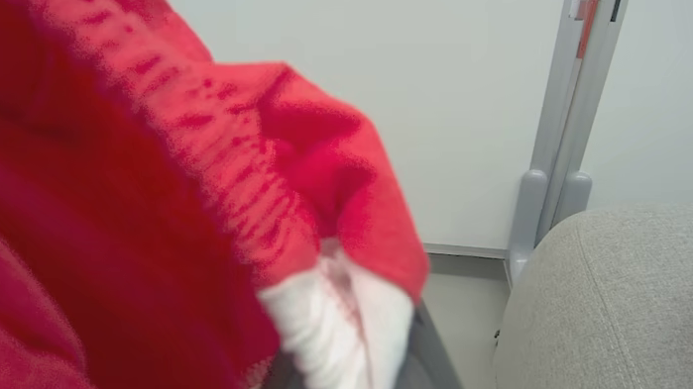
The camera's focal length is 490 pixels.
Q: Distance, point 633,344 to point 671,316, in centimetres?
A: Roughly 3.4 cm.
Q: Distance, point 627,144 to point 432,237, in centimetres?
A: Roughly 33.1 cm.
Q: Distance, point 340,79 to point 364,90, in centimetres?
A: Roughly 4.0 cm.
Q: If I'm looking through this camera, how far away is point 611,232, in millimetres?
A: Point 611,232 sits about 429 mm away.
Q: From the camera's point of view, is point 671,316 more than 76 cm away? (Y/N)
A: N
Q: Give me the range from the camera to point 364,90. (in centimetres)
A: Around 74.8 cm.
